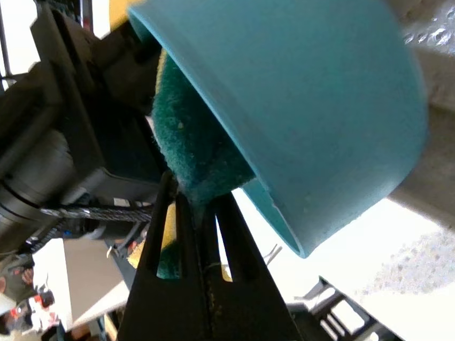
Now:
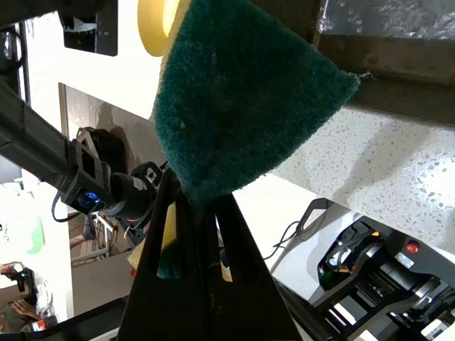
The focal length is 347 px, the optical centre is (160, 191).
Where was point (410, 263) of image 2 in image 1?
hidden
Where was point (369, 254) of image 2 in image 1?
hidden
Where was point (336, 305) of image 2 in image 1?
[335, 309]
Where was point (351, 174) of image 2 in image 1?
[368, 273]
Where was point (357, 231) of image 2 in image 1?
hidden
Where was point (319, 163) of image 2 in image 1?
[327, 247]
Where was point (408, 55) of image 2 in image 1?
out of view
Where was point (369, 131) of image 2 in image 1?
[399, 232]
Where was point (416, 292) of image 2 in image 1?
hidden
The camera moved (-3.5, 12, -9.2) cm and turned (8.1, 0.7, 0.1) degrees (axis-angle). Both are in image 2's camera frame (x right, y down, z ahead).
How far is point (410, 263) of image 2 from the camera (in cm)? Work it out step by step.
Same point in image 1: hidden, so can't triangulate
Estimated depth ≈ 90.8 cm
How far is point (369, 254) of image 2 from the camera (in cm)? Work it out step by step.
Same point in image 1: hidden, so can't triangulate
Estimated depth ≈ 101.3 cm
